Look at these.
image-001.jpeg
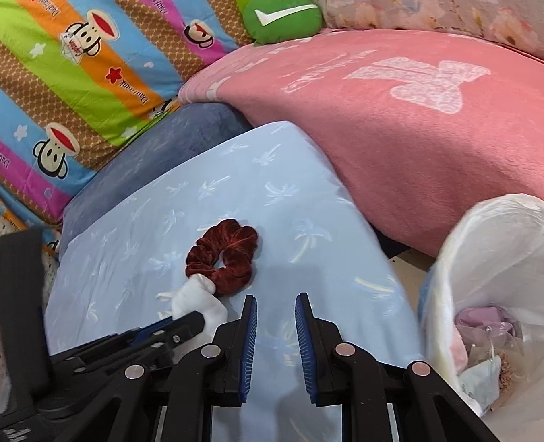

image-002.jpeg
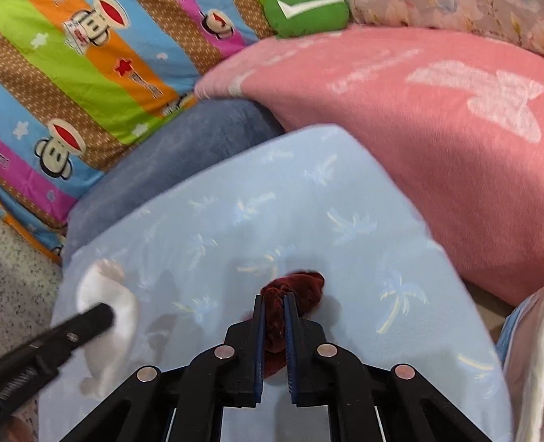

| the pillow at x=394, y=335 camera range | 15 centimeters |
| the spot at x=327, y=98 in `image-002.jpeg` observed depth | 36 centimeters |
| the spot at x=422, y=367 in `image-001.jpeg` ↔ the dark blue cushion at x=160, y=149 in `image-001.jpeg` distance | 75 centimeters |
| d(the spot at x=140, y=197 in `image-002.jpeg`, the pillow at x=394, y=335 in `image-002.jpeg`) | 57 centimeters |
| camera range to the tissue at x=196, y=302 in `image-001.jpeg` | 18 centimeters |
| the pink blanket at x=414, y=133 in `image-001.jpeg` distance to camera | 25 centimeters |
